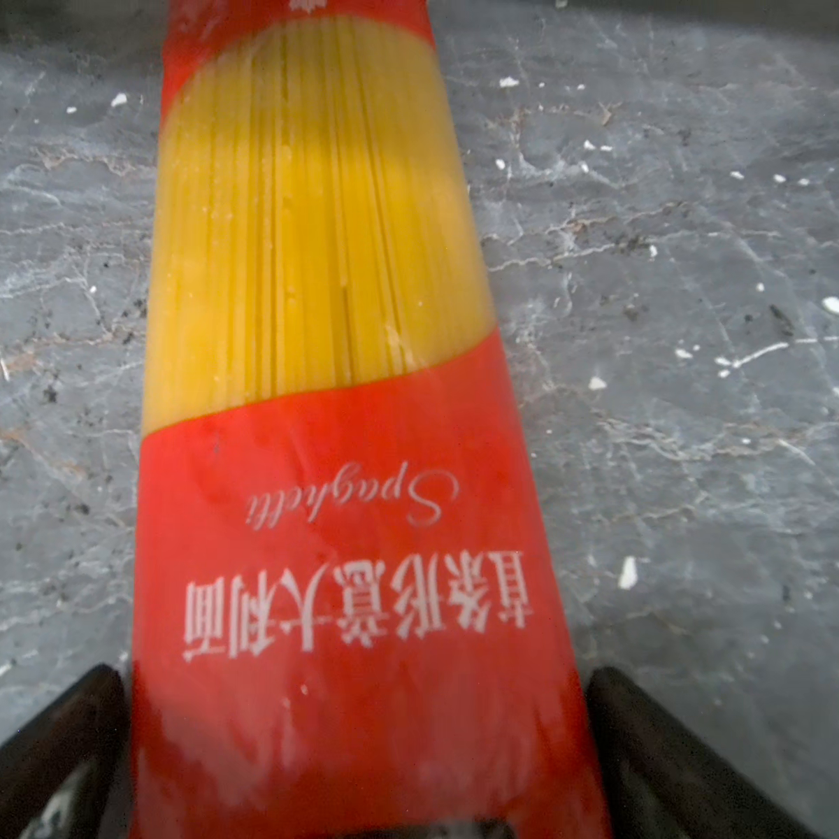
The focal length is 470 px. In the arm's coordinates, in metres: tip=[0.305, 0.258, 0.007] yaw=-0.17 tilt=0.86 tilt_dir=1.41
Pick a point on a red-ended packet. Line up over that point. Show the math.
Red-ended packet: at (359, 686)
Spot straight below the gripper: (350, 687)
Gap right in the image ≈ 0.002 m
Gap up in the image ≈ 0.002 m
Image right, in the arm's axes = (cos(yaw), sin(yaw)) = (cos(-0.17), sin(-0.17)) = (0.986, -0.169)
Image up, in the arm's axes = (-sin(yaw), cos(yaw)) = (0.169, 0.986)
Move = gap right × image right + gap up × image up = 0.002 × (0.986, -0.169) + 0.002 × (0.169, 0.986) = (0.002, 0.002) m
Target = tip + move = (0.305, 0.258) + (0.002, 0.002) = (0.307, 0.260) m
Length of the move = √(0.002² + 0.002²) = 0.003 m
Lined up before moving (within 0.02 m)? 0.003 < 0.02, so yes
